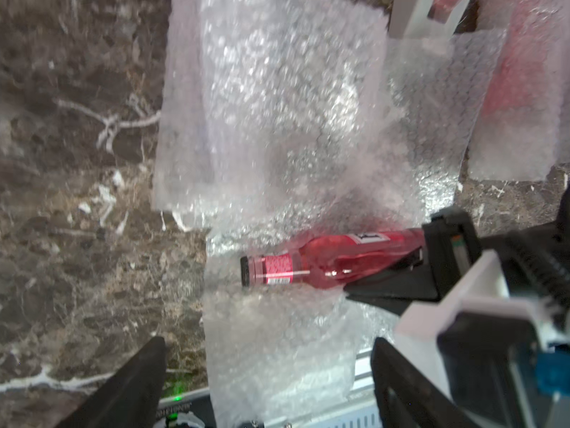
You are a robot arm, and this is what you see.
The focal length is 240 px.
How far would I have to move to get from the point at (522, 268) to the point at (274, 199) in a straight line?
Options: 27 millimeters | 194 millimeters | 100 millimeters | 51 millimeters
194 millimeters
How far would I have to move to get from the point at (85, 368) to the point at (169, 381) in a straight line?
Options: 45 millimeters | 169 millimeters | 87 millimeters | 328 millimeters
87 millimeters
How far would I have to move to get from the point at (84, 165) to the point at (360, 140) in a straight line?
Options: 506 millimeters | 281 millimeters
281 millimeters
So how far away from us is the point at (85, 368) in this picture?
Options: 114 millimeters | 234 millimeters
234 millimeters
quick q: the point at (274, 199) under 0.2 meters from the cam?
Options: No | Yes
No
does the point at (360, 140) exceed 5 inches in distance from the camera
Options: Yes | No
Yes
